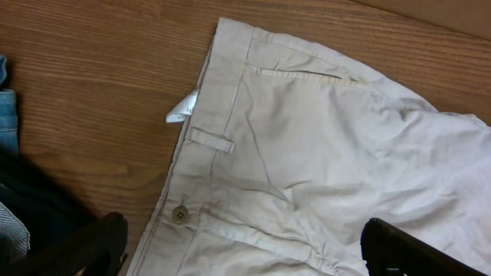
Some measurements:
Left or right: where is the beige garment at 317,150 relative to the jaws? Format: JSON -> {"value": "right"}
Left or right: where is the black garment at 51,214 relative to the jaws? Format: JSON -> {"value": "left"}
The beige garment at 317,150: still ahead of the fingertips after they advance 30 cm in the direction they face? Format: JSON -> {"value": false}
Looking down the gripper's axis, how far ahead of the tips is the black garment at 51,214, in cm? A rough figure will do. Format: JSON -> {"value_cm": 12}
